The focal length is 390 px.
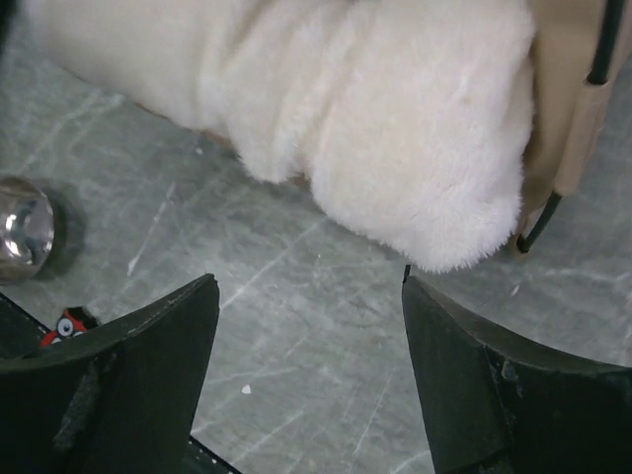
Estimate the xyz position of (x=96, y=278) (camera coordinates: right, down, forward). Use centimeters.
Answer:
(-24.9, 4.8, 42.1)

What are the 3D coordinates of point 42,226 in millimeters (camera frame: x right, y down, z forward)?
(-321, -10, 438)

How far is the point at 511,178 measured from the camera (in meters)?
0.18

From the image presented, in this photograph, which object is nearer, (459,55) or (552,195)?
(459,55)

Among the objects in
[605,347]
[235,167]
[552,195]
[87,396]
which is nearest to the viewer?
[87,396]

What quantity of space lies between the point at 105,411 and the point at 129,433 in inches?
0.52

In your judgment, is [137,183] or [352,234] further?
[137,183]

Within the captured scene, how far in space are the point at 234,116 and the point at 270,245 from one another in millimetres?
172

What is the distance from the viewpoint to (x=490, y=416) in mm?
71

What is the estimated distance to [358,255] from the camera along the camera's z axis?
1.183ft

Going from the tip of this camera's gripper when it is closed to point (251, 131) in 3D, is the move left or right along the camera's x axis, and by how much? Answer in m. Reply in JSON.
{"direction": "left", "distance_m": 0.038}

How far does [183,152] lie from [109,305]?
7.21 inches

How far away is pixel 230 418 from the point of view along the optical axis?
379 mm

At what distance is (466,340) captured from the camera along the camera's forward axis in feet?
0.28

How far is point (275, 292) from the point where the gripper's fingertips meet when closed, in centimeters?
23.3

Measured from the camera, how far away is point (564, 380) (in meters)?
0.05

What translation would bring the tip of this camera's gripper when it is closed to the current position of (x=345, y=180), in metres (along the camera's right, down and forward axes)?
(0.016, -0.047, 0.055)

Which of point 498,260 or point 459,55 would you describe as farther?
point 498,260

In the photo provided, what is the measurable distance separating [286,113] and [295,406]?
274 millimetres

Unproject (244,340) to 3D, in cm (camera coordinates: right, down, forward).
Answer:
(-7.8, 10.3, 38.0)

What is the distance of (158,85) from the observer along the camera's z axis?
0.23 m

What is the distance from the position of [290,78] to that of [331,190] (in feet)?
0.22

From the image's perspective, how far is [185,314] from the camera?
0.11 m

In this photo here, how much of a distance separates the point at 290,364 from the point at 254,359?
3.7 centimetres

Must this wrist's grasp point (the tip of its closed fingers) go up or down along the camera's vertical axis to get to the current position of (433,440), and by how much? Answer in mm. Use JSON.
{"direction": "down", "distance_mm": 40}

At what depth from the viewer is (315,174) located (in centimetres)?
21.8

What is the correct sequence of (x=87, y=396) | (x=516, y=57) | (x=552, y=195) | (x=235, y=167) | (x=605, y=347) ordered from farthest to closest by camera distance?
(x=235, y=167)
(x=605, y=347)
(x=552, y=195)
(x=516, y=57)
(x=87, y=396)
